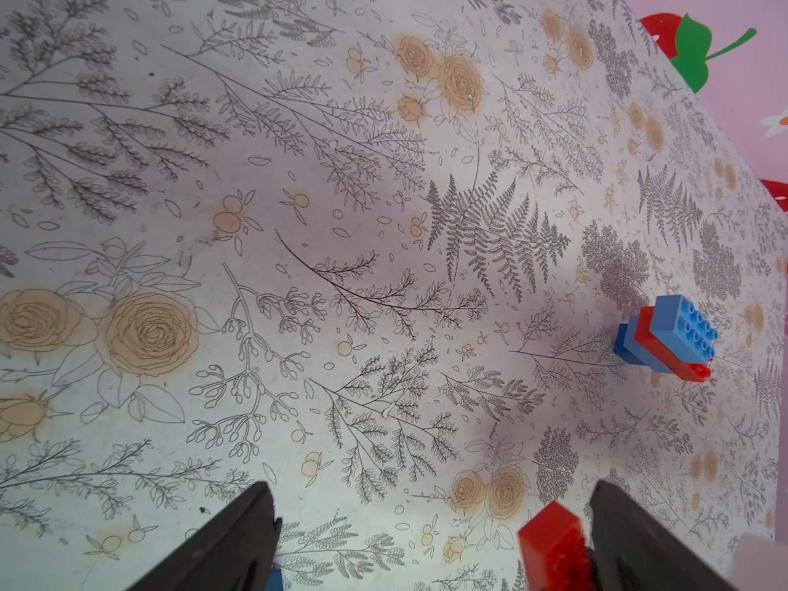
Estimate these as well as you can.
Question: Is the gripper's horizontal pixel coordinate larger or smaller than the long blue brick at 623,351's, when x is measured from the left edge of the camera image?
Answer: smaller

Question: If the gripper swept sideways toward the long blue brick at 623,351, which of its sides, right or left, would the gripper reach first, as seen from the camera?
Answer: left

